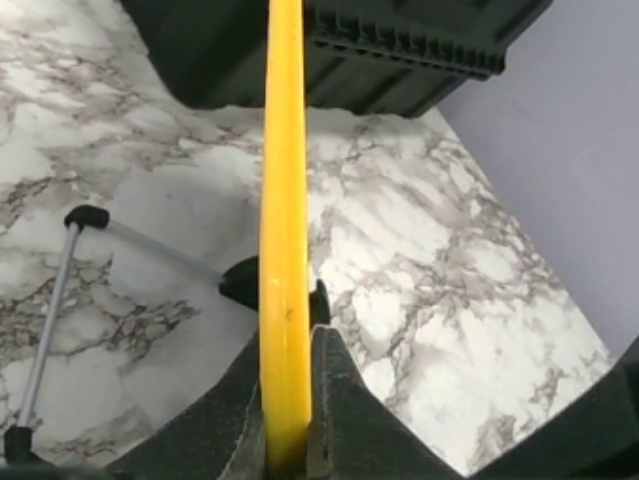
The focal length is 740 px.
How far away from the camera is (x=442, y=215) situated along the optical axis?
0.74 meters

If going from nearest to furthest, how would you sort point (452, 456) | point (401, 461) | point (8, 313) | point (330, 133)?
point (401, 461), point (8, 313), point (452, 456), point (330, 133)

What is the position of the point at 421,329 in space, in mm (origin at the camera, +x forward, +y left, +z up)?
(578, -80, -70)

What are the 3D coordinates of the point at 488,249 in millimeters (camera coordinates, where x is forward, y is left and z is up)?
(769, -175, -10)

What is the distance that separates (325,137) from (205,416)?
57.1 centimetres

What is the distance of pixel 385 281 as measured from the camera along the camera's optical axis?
1.909ft

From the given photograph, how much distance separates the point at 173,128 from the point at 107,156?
2.87 inches

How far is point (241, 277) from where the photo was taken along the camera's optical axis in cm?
45.4

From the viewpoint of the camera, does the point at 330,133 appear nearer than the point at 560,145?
Yes

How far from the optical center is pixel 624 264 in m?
0.84

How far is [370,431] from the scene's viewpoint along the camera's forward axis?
92mm

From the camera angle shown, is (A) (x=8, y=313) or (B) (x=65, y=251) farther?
(B) (x=65, y=251)

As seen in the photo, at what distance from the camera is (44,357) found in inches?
13.04

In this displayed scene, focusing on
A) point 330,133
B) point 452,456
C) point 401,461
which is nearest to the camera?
point 401,461

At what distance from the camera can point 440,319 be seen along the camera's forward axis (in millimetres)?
608

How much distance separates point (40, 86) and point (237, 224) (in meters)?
0.15

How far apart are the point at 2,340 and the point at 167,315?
9.5cm

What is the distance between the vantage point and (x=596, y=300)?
86.6 cm

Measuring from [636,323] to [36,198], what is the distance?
2.293ft

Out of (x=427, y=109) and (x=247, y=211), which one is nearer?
(x=247, y=211)

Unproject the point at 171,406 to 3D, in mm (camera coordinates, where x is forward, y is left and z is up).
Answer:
(365, 73, -82)

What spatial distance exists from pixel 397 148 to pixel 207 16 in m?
0.31

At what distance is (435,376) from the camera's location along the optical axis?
55.2cm
